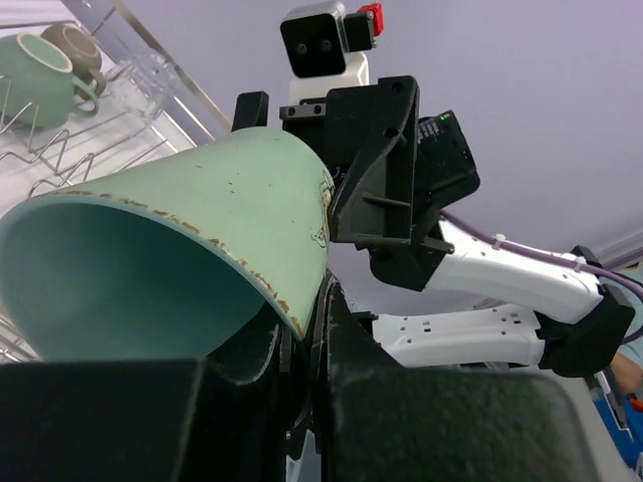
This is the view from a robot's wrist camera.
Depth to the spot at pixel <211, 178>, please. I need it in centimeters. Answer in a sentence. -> The spot at pixel <211, 178> sits 12.4 cm from the camera.
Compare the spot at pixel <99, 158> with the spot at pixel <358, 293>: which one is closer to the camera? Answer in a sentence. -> Of the spot at pixel <99, 158> and the spot at pixel <358, 293>, the shallower in depth is the spot at pixel <99, 158>.
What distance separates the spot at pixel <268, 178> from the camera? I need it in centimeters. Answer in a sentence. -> The range from the camera to the spot at pixel <268, 178> is 14.6 cm.
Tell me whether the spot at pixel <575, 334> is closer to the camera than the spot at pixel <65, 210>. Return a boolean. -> false
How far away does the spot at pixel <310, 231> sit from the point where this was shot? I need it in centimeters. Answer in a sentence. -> The camera sees the spot at pixel <310, 231> at a depth of 14.7 cm.
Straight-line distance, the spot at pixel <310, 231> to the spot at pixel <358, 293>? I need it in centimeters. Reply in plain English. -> Straight-line distance, the spot at pixel <310, 231> to the spot at pixel <358, 293>: 71.9 cm.
